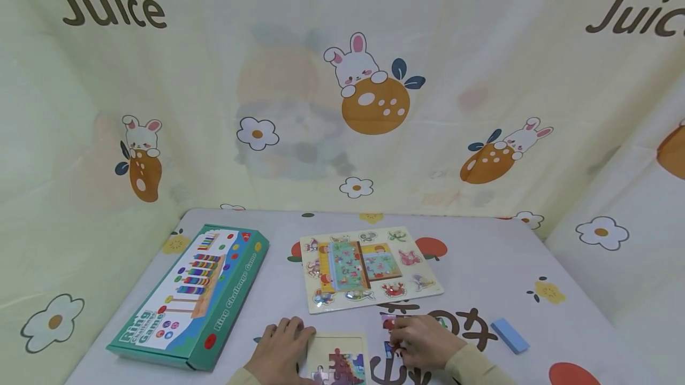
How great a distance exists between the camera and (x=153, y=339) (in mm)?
437

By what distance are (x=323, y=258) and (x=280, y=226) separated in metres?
0.169

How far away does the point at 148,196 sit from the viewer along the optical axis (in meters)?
0.587

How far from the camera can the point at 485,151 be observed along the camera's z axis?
0.625 meters

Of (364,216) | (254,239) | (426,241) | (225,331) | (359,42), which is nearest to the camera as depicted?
(359,42)

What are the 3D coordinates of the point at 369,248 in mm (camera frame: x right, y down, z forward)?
(100, 160, 680)

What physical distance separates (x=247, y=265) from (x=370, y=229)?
33.9 centimetres

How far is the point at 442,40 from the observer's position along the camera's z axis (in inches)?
17.28

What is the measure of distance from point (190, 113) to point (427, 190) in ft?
1.982

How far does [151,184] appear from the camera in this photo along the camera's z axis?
618mm

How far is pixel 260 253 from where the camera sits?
24.69 inches

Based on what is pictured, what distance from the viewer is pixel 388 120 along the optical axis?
546 mm

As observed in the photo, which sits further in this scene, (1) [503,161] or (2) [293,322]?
(1) [503,161]

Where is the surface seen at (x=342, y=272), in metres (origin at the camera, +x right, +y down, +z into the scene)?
(0.027, 0.206, 0.609)

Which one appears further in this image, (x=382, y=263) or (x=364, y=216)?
(x=364, y=216)

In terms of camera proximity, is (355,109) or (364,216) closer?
(355,109)

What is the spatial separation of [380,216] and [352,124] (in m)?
0.345

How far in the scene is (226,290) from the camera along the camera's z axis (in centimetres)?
51.8

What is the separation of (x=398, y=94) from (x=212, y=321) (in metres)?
0.579

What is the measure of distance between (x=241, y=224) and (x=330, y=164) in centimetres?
32.4

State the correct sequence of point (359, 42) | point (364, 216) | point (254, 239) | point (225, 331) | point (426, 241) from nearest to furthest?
point (359, 42) < point (225, 331) < point (254, 239) < point (426, 241) < point (364, 216)

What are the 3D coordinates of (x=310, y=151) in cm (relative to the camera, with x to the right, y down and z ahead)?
(-5.0, -10.8, 62.3)

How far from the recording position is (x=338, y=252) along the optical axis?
0.657m
